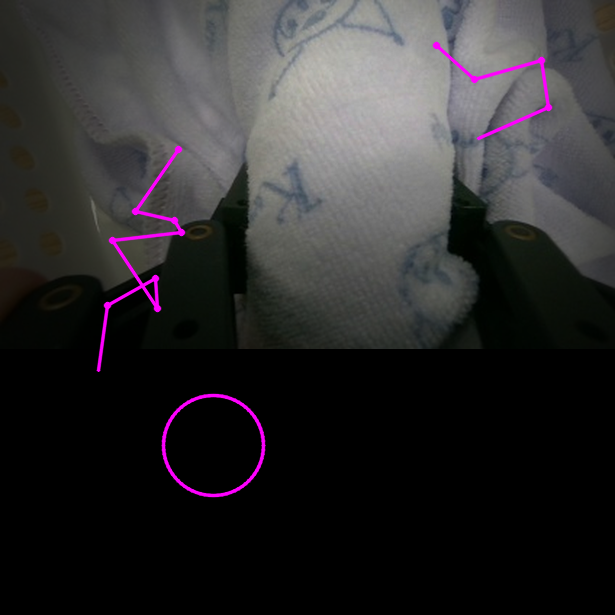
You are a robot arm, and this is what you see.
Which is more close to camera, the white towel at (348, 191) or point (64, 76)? the white towel at (348, 191)
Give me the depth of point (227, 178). 12.1 cm
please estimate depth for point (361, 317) 6.5 cm
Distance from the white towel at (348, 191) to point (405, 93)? 2.5 cm
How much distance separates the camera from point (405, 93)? 6.8 cm
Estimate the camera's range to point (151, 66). 11.5 cm
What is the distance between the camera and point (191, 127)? 11.7 cm
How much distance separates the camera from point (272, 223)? 6.8 cm
